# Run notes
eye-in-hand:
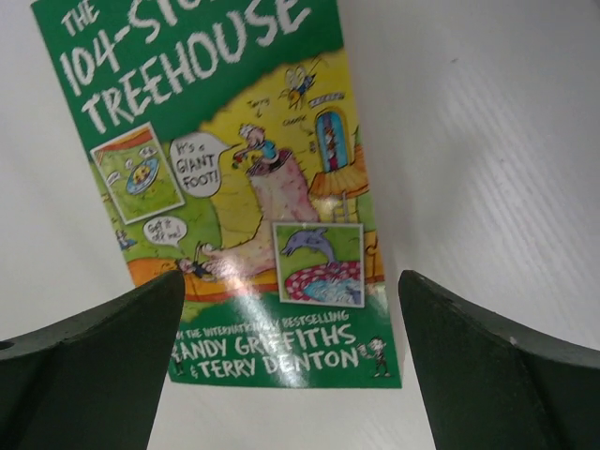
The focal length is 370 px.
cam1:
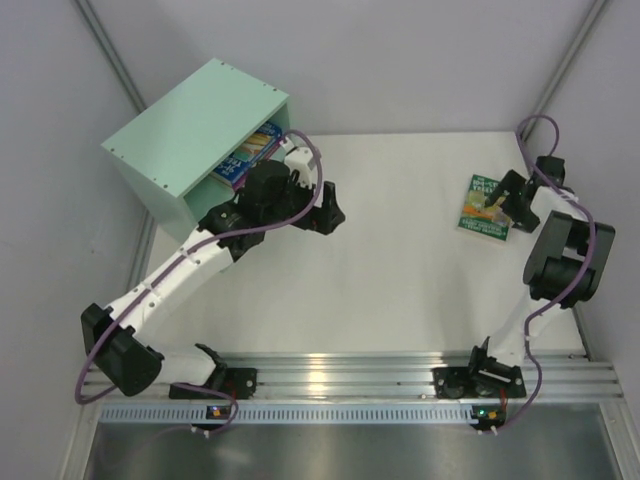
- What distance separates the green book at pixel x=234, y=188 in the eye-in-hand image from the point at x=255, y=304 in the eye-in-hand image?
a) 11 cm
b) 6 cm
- b
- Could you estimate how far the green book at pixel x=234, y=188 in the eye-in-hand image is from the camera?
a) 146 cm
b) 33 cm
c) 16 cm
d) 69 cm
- c
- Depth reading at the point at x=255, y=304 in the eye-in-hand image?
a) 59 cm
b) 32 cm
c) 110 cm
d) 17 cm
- d
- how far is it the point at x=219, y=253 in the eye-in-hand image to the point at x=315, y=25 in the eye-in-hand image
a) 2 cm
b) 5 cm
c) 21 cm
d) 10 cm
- d
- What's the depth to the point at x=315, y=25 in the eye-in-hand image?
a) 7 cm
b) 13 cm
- b
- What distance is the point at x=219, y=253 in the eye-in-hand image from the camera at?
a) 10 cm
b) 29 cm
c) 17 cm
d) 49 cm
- c
